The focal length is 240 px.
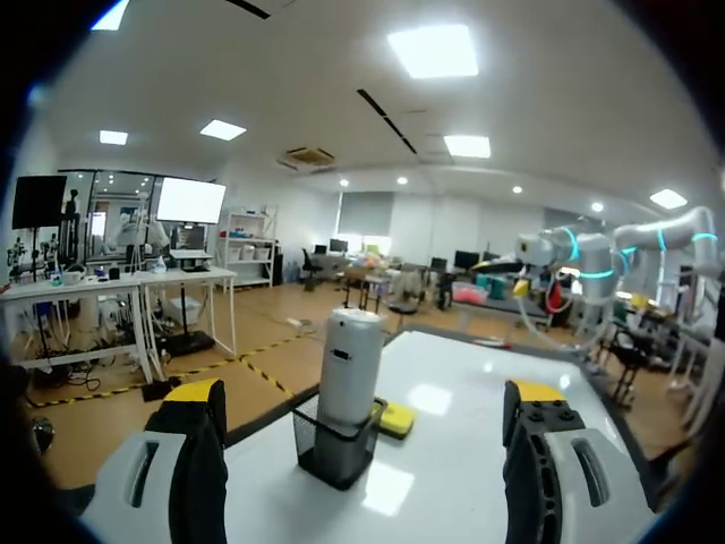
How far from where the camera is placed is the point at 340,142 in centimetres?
321.9

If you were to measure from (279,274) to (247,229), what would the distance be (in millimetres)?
1230

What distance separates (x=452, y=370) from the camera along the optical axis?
51.5 centimetres

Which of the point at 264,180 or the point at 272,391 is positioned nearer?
the point at 272,391

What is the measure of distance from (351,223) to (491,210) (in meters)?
3.207

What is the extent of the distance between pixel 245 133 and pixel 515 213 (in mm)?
5155

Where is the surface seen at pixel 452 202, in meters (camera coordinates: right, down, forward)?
(1.782, -1.657, 4.680)

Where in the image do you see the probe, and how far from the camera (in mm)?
(349, 362), 184 mm

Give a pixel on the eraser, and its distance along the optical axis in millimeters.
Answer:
(395, 418), 300 millimeters

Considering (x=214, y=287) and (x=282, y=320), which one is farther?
(x=214, y=287)

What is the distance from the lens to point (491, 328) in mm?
3165

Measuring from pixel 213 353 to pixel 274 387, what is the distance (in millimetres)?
764

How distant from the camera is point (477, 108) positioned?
1838 mm

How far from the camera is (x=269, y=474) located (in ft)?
0.617

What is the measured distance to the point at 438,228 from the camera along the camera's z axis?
4832mm

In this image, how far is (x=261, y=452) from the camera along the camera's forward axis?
219 millimetres

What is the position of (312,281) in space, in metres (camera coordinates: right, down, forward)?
(-1.198, 0.023, 5.035)

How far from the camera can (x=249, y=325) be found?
2.544 metres

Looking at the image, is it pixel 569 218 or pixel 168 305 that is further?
pixel 569 218
